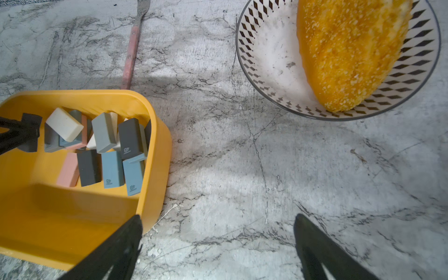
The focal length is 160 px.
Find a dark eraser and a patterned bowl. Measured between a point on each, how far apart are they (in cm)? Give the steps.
Dark eraser: at (87, 156), depth ≈ 21.7 cm
Patterned bowl: at (269, 59), depth ≈ 21.8 cm
Gap in the image plane ≈ 28.2 cm
Depth gap = 21.8 − 21.7 = 0.1 cm
Distance = √(gap in the image plane² + depth gap²) = √(28.2² + 0.1²) = 28.2 cm
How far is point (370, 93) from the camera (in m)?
0.153
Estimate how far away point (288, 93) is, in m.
0.198
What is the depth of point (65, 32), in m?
0.332
